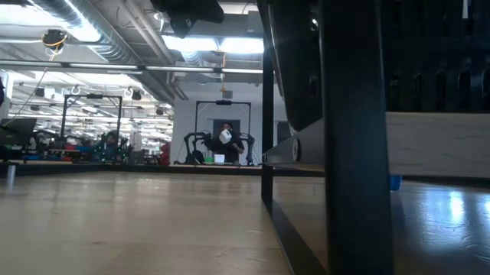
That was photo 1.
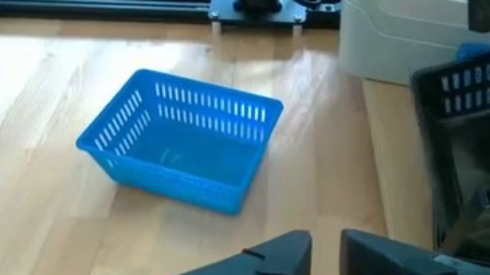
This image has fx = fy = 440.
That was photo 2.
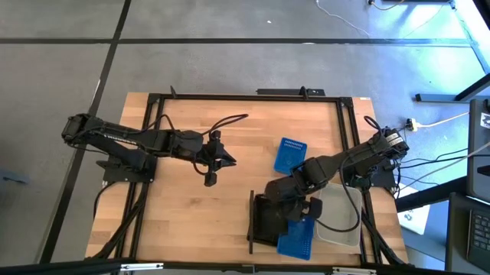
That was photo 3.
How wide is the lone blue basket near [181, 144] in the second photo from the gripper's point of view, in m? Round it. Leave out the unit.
0.16
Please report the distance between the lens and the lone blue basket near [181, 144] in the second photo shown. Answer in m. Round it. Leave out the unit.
0.47
